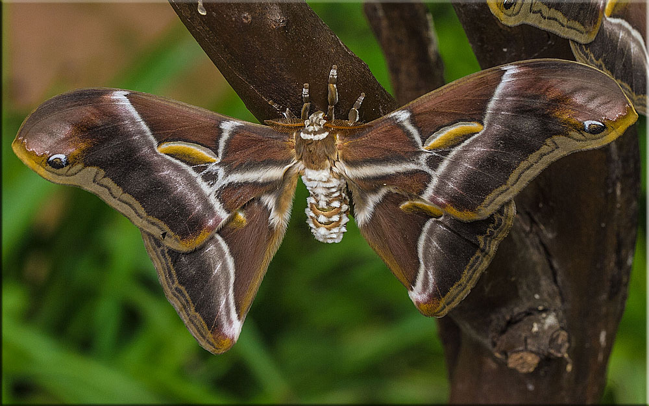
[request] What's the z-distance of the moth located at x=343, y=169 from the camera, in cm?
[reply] Approx. 20.4 cm.
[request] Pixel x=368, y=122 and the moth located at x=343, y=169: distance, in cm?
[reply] Approx. 1.2 cm.
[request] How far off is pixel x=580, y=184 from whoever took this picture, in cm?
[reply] Approx. 22.6 cm.
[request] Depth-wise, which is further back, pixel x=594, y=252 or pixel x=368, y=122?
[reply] Pixel x=594, y=252.
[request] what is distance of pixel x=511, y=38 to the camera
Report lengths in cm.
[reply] Approx. 20.6 cm.
